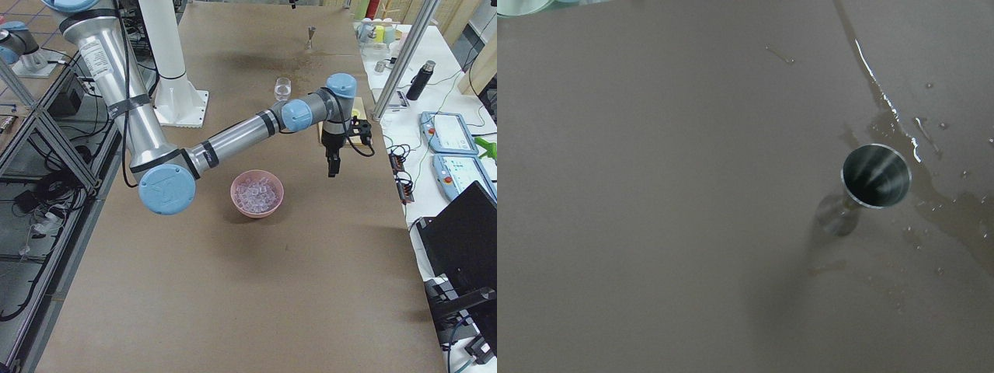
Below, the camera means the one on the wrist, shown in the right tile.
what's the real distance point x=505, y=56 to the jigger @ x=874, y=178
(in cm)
43.7 centimeters

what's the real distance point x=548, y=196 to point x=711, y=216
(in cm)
16.9 centimeters

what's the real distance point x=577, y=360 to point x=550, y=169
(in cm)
19.0 centimeters

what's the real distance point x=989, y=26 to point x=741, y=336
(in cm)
44.9 centimeters

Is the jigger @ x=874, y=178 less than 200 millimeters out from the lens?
no

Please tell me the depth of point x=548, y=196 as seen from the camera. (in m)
0.369 meters

